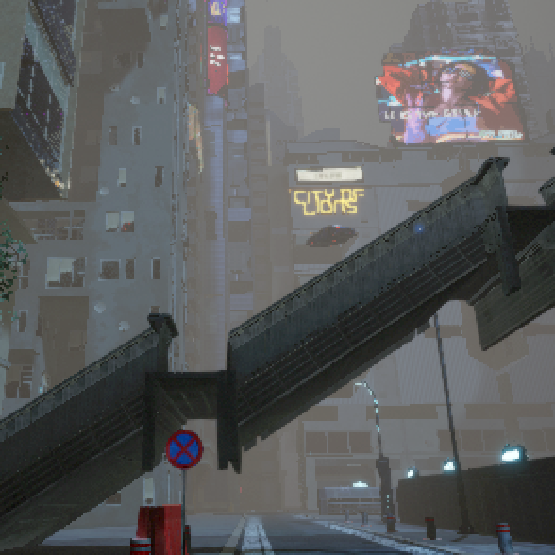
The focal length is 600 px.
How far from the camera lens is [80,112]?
1636 inches

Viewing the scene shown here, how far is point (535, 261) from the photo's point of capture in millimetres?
13459

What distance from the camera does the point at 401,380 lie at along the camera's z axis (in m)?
77.6

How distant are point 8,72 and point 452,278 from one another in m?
14.4

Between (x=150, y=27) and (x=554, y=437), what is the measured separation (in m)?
65.9

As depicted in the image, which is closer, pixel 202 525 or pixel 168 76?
pixel 202 525

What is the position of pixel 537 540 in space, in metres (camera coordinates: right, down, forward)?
(6.56, 6.77, 16.59)

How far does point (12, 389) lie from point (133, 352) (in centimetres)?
2533

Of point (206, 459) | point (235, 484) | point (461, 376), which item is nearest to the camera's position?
point (206, 459)

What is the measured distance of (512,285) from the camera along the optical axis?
443 inches

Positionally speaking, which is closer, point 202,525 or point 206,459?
point 202,525

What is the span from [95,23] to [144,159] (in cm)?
1170

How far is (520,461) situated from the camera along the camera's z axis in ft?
58.2

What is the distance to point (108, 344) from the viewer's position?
32494 mm

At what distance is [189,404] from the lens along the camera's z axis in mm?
13312

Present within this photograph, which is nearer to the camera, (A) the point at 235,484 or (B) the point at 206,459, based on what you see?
(B) the point at 206,459

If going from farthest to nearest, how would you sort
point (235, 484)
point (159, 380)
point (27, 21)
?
1. point (235, 484)
2. point (27, 21)
3. point (159, 380)

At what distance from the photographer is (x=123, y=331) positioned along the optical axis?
32718mm

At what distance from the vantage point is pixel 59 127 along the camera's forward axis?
23222mm

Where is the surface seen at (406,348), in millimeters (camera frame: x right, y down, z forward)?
(15851, 8876, 79062)

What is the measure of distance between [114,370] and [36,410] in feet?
5.20

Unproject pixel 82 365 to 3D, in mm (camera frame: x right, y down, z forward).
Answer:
(-12272, 5422, 36507)

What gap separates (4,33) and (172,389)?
1371 centimetres
